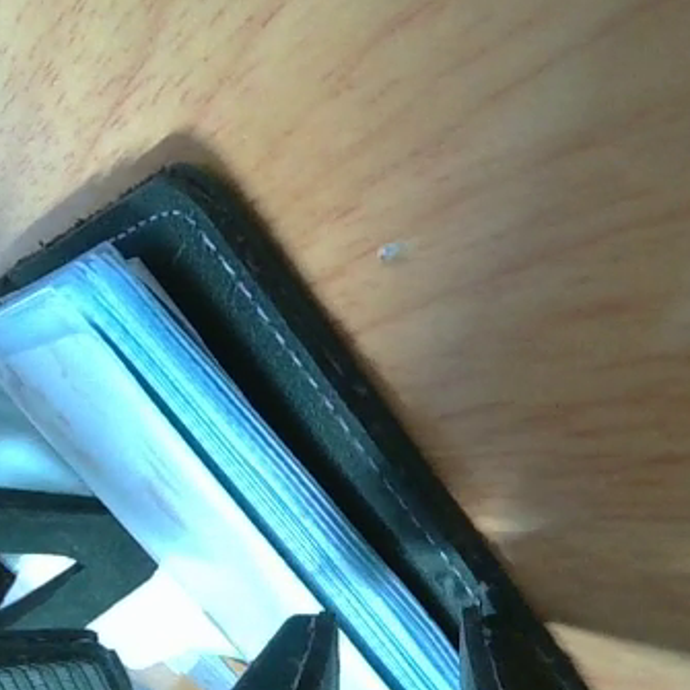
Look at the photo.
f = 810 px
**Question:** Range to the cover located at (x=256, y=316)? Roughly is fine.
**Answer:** approximately 3 inches

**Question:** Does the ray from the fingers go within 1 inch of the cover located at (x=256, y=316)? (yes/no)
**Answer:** no

